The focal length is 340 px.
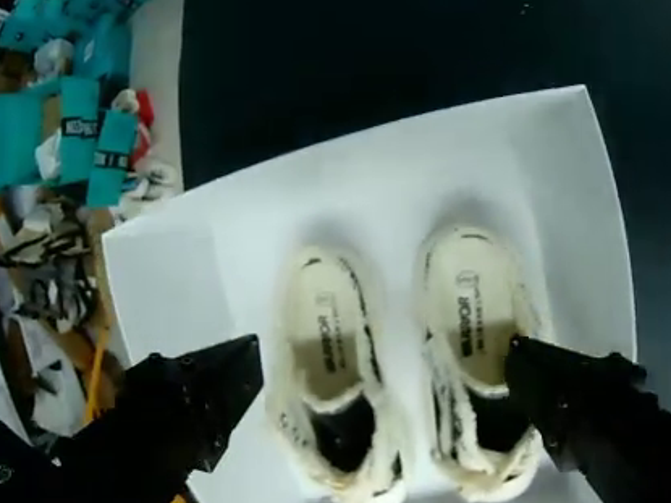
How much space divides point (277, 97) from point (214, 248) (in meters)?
0.156

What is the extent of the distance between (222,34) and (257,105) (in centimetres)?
11.3

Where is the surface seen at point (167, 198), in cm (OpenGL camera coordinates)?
(-65.2, 18.9, -119.2)

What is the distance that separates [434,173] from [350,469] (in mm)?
255

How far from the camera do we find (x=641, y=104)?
0.210m

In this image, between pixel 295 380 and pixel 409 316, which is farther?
pixel 409 316

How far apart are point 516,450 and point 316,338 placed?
185mm

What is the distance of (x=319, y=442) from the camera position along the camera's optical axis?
245 millimetres

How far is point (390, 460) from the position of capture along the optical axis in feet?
0.738

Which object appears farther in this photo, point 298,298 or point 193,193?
point 298,298

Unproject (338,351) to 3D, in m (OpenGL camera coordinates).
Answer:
(0.001, -0.085, -0.281)

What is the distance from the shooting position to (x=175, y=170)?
3.910 feet

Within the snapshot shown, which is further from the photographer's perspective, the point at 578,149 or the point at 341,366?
the point at 341,366

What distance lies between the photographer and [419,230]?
27.6 cm

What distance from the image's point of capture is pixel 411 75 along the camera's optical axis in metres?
0.268

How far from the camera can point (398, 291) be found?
284 millimetres

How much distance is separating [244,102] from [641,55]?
423mm

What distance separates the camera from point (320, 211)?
11.60 inches

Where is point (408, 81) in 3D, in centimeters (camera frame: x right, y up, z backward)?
(6.1, 14.9, -26.9)

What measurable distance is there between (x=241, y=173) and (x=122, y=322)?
129mm

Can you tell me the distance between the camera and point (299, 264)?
274 mm
